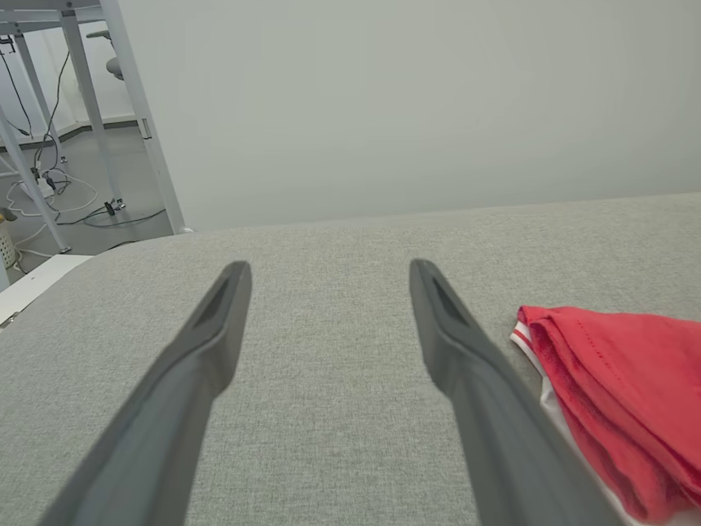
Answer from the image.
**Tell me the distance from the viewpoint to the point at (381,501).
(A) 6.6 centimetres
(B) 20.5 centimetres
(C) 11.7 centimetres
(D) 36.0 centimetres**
B

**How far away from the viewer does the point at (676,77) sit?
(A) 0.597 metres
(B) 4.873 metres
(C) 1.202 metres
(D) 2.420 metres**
A

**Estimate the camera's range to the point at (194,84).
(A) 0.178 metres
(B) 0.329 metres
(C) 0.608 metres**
C

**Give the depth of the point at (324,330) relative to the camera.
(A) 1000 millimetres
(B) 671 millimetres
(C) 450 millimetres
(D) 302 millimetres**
D

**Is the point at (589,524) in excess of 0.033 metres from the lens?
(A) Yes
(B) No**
A

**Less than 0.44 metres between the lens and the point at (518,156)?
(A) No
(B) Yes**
A

